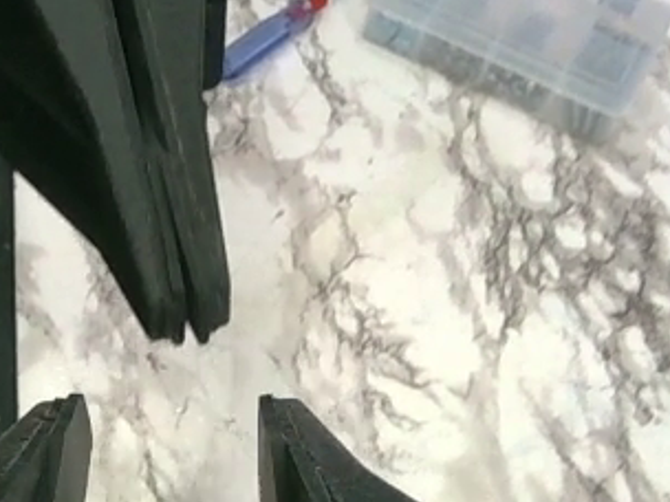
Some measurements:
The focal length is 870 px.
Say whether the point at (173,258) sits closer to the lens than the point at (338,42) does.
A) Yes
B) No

A)

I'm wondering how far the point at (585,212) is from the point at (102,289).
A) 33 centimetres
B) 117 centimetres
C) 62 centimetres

A)

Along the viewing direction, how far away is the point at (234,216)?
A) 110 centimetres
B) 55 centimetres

B)

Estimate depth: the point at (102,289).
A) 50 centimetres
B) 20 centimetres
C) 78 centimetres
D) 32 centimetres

A)

